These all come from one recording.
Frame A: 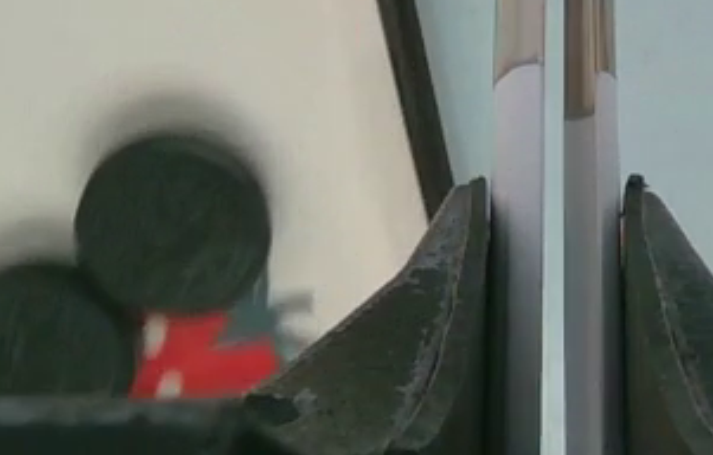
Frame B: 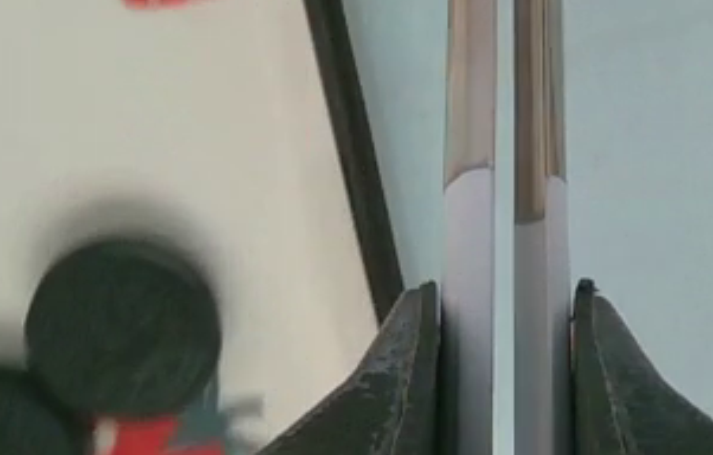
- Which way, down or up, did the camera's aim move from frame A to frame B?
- up
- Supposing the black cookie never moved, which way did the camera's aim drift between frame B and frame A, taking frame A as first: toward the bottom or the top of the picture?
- the top
